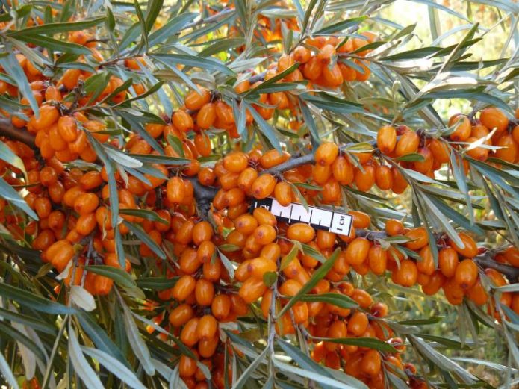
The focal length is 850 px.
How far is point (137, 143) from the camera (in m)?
0.431
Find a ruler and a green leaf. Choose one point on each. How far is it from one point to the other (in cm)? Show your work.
Ruler: pixel (308, 216), depth ≈ 42.0 cm
Green leaf: pixel (58, 27), depth ≈ 37.9 cm
Difference across the image ≈ 14.2 cm
Depth difference = 42.0 − 37.9 = 4.1 cm
Straight-line distance = √(difference across the image² + depth difference²) = √(14.2² + 4.1²) = 14.8 cm
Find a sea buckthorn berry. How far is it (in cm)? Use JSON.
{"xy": [190, 332], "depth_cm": 42.0}
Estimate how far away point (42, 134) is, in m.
0.401
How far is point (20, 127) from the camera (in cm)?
42.0
